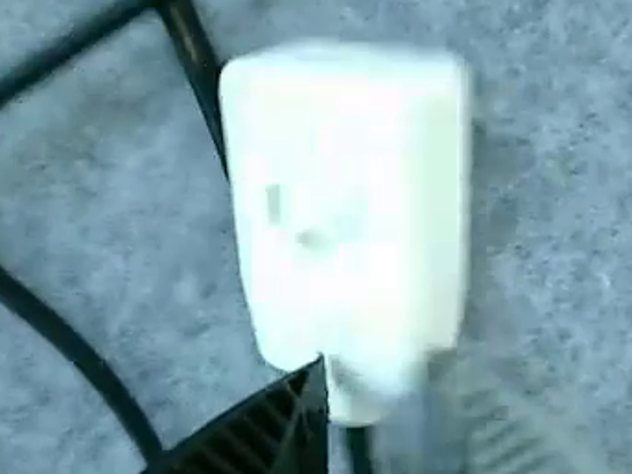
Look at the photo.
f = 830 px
When you look at this picture and think about how far things are from the camera, which would you say is nearer, point (516, 426) or point (17, 338)?
1. point (17, 338)
2. point (516, 426)
Answer:
2
Depth to point (56, 154), please.
1. 9.6 cm
2. 13.6 cm
Answer:
2
Estimate how far from the lens point (118, 23) is.
1. 21.1 cm
2. 58.3 cm
3. 12.7 cm
4. 35.1 cm
Answer:
3
How far is point (59, 26) from where the picture was taken?
1. 12.9 cm
2. 7.2 cm
Answer:
1
point (194, 284) further from lens than point (349, 89)
1. No
2. Yes
Answer:
2
